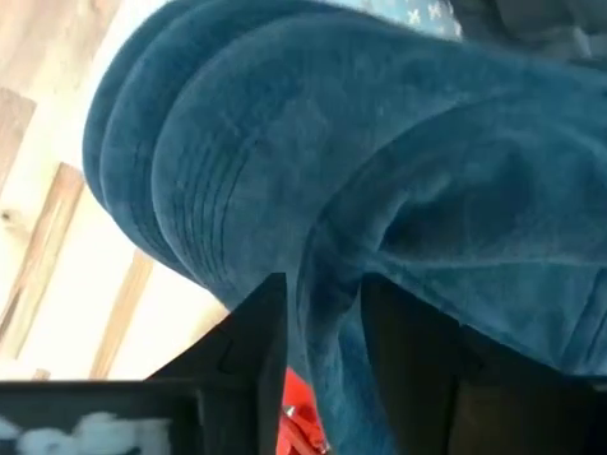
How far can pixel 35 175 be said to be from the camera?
12.79 inches

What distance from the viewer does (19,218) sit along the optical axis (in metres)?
0.326

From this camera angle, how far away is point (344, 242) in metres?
0.110

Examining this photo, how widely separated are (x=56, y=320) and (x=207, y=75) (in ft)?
0.974

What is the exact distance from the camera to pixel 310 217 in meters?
0.121

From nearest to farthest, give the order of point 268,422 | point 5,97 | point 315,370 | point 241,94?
point 268,422, point 315,370, point 241,94, point 5,97

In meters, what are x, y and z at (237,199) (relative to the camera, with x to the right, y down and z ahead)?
(-0.021, -0.009, 0.131)

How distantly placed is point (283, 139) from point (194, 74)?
0.041 meters

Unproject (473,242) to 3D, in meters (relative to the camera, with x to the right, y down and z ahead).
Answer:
(0.045, 0.004, 0.110)

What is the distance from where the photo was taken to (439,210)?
11.1cm

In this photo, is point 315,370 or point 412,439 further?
point 315,370

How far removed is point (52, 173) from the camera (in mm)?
327

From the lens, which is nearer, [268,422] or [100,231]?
[268,422]

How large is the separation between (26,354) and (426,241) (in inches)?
14.32

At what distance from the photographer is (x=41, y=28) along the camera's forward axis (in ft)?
1.030

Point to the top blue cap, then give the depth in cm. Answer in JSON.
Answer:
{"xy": [424, 189], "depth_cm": 11.2}

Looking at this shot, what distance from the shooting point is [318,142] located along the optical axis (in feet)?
0.410

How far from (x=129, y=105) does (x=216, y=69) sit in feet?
0.114
